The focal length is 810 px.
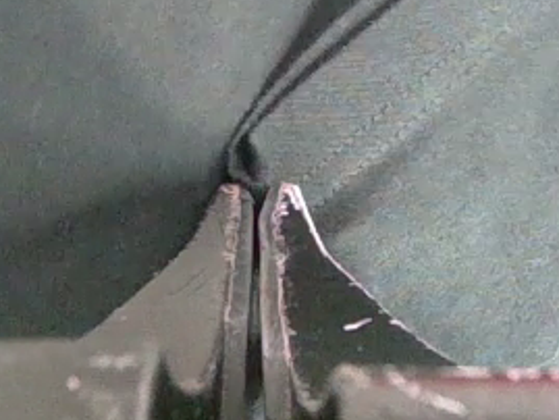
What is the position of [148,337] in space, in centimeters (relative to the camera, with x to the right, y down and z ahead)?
(-1.3, 1.3, 8.4)

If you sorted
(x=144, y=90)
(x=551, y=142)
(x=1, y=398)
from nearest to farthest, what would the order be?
1. (x=1, y=398)
2. (x=144, y=90)
3. (x=551, y=142)

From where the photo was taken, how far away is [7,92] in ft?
0.367

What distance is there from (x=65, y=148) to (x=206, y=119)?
0.025m

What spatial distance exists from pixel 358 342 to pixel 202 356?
16 millimetres

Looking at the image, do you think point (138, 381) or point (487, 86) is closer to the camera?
point (138, 381)

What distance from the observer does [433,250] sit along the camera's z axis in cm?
17.8

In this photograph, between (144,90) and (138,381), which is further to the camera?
(144,90)

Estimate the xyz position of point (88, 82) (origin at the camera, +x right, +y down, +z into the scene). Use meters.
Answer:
(-0.029, -0.019, 0.119)

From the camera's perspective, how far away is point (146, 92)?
4.94 inches

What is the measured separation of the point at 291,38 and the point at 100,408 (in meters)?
0.113

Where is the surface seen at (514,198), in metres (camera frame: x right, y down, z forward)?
(0.054, -0.003, 0.190)

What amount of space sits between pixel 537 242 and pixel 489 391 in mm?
174

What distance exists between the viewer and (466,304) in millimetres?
192

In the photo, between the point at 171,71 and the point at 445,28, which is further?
the point at 445,28

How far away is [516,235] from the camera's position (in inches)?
7.66

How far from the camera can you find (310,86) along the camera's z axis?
14.4 centimetres

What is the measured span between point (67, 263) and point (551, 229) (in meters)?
0.124

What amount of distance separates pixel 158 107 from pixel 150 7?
16 millimetres

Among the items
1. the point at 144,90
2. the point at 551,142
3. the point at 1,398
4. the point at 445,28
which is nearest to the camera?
the point at 1,398

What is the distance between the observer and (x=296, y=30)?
141 millimetres

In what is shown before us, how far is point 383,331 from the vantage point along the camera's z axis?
8.7 centimetres

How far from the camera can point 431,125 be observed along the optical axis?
0.543 ft
